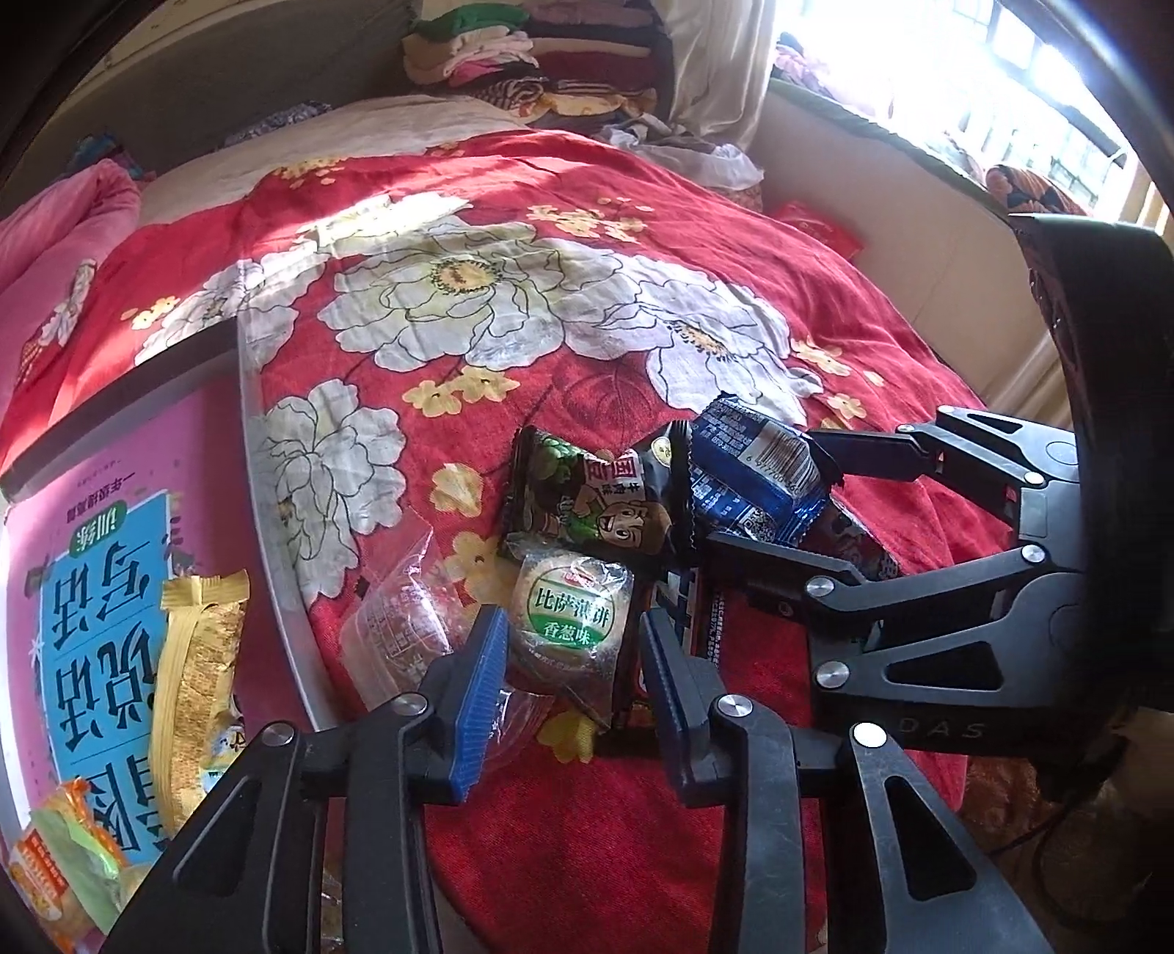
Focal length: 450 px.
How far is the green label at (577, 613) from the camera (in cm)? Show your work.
Real span ≈ 2.4 cm
Opposite edges: (530, 592), (611, 628)
Span in the image = √((611 − 530)² + (628 − 592)²) = 89 px
Depth = focal length × real span / span in the image = 450 × 2.4 / 89 = 12.1 cm
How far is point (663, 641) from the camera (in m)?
0.10
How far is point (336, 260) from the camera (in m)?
0.24
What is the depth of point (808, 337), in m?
0.27
